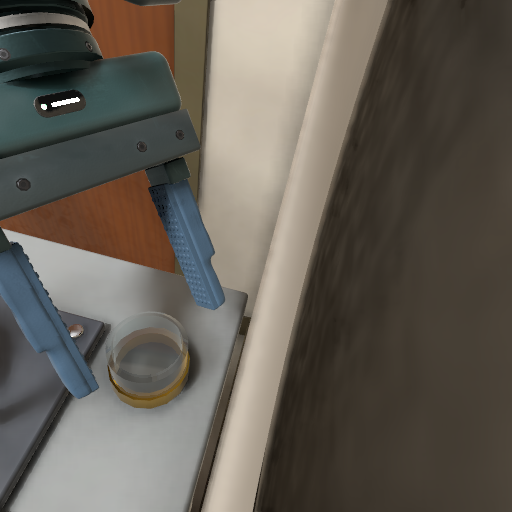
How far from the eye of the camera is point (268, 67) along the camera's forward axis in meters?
0.612

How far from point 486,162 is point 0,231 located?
271 mm

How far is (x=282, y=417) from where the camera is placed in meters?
0.820

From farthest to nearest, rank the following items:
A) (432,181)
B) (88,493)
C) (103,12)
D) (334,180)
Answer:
(334,180)
(103,12)
(432,181)
(88,493)

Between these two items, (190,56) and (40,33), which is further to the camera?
(190,56)

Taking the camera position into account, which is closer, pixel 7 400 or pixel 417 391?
pixel 7 400

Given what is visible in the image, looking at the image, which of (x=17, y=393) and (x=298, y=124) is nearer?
(x=17, y=393)

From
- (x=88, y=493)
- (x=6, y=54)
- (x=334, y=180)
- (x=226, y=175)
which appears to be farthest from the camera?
(x=334, y=180)

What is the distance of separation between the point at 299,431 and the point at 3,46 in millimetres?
613

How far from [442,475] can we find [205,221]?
738mm

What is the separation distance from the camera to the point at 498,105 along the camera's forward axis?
0.247 metres

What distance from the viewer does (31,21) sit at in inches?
5.22

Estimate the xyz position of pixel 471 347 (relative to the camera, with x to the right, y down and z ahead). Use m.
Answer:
(0.119, 0.051, 0.208)

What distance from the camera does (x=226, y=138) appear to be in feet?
2.354

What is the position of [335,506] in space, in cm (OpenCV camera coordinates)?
(7.5, 23.6, 35.4)

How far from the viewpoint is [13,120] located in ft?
0.448

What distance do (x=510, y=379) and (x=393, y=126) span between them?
1.367 ft

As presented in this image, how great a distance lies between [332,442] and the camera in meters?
0.415

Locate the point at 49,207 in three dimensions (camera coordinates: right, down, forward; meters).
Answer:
(-0.527, -0.124, 0.961)

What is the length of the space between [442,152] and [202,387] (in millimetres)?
270

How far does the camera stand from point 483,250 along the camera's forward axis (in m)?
0.221

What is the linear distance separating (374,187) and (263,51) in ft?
0.931

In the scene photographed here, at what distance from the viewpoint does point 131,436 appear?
0.209 metres
